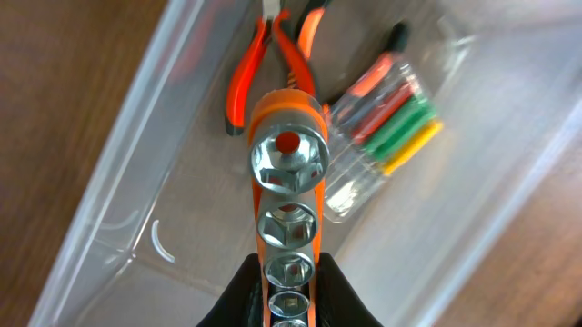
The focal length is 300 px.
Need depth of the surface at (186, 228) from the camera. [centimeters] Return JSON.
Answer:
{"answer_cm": 24.3}
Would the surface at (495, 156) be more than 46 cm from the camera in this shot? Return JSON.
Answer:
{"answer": false}
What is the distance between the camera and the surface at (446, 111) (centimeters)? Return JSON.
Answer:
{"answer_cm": 23.9}
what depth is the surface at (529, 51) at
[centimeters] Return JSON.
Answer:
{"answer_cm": 23.3}
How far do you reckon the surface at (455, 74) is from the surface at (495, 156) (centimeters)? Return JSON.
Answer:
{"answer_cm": 8.1}
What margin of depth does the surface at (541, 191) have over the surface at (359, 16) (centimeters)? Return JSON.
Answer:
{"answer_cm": 4.9}
